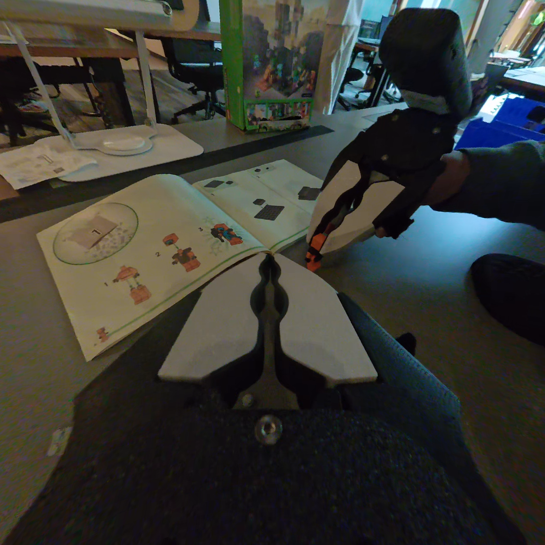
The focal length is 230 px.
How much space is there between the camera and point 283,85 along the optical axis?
19.11 inches

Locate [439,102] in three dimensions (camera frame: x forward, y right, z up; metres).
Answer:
(0.176, 0.129, 0.131)

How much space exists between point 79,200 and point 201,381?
34.6cm

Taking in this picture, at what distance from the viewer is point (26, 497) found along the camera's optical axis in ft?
0.41

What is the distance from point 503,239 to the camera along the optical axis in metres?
0.35

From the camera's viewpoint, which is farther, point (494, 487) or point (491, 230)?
point (491, 230)

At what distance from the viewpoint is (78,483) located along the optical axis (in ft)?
0.14

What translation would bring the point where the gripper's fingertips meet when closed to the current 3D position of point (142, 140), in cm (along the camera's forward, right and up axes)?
(25.5, -22.5, 22.1)

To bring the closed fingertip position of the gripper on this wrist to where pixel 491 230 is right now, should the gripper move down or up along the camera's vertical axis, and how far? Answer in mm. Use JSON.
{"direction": "up", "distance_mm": 57}

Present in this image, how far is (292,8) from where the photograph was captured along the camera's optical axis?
413 millimetres

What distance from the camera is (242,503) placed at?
1.56 inches

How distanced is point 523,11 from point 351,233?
756.3cm

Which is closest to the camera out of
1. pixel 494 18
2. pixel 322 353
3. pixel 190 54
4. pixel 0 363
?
pixel 322 353

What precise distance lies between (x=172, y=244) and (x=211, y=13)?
3110mm

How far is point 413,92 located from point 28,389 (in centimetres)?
35.6

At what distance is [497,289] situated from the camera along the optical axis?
254 mm

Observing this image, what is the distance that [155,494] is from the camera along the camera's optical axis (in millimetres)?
40

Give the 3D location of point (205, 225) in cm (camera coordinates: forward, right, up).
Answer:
(24.9, -7.2, 5.1)

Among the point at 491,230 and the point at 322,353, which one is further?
the point at 491,230

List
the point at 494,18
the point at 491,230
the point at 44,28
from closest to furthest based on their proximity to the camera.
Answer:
1. the point at 491,230
2. the point at 494,18
3. the point at 44,28

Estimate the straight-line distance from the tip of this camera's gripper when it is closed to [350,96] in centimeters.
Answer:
487.7

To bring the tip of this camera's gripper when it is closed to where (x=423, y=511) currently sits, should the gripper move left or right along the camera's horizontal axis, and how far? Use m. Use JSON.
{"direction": "right", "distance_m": 0.027}

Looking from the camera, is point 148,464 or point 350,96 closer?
point 148,464

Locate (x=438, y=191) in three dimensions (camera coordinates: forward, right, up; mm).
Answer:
(243, 177, 86)

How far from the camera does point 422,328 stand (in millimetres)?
228

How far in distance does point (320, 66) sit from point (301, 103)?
0.82m

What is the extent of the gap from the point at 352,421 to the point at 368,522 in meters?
0.01
